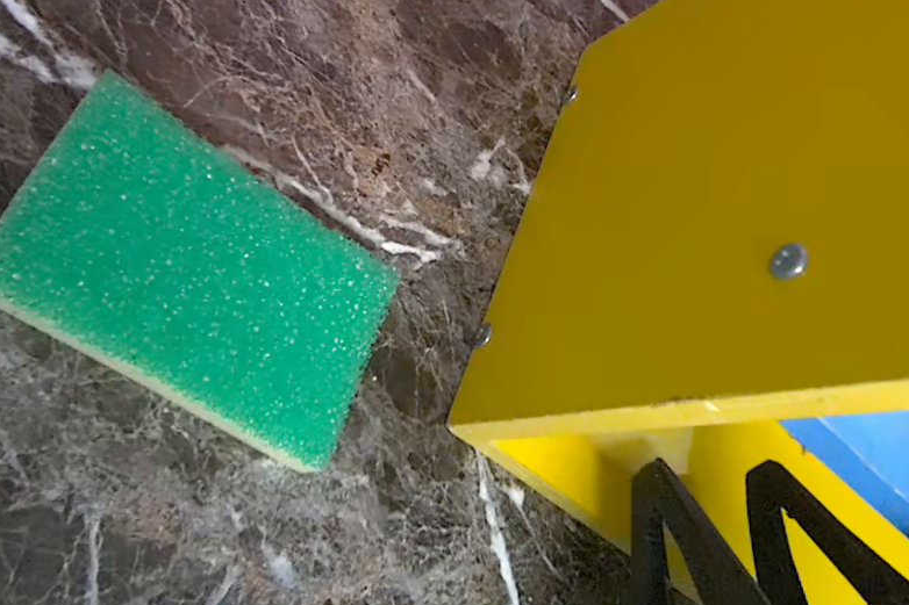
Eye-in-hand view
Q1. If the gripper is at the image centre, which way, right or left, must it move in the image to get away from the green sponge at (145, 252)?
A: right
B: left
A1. A

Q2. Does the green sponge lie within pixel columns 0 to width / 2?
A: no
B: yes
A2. B

